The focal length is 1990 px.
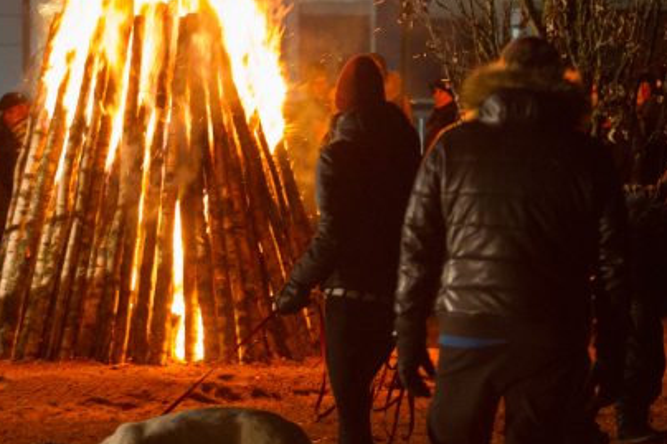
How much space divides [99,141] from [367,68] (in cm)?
592

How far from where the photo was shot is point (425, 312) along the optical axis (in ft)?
22.4

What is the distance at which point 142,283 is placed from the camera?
13.5m

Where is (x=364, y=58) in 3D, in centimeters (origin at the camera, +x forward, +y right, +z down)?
(817, 13, -67)

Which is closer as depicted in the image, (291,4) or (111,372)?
(111,372)

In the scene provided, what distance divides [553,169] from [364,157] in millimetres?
1598

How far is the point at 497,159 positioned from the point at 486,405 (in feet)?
2.66

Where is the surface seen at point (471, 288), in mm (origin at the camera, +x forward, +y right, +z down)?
(6554, 452, 216)

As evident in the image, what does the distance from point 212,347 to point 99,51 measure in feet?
7.61

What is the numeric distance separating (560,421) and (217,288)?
23.1 feet

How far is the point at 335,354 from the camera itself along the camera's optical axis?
7.89 metres

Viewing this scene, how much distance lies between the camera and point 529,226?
652 centimetres

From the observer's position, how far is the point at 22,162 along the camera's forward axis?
14.2m

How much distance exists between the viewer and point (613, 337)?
24.9ft

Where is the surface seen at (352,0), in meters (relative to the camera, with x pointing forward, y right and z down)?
(25.12, 0.24, -2.79)

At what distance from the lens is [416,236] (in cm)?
678

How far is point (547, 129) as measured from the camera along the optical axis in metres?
6.66

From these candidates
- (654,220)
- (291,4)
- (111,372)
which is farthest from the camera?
(291,4)

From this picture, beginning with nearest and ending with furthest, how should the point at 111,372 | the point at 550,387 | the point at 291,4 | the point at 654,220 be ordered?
1. the point at 550,387
2. the point at 654,220
3. the point at 111,372
4. the point at 291,4

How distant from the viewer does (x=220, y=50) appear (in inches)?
553

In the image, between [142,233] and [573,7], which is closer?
[573,7]

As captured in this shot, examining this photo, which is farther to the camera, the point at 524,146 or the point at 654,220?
the point at 654,220

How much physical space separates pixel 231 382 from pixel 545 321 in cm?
630
